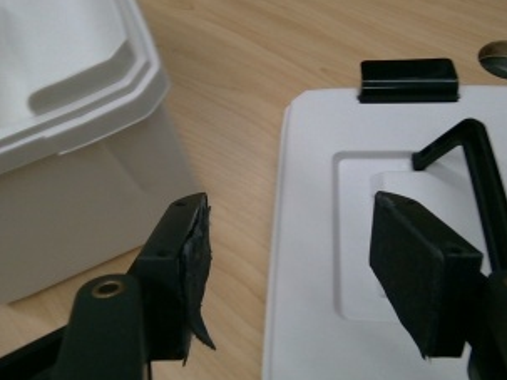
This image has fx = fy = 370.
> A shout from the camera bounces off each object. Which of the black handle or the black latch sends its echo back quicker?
the black handle
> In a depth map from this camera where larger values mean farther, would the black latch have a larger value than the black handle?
yes
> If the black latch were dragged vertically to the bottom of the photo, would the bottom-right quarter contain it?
yes
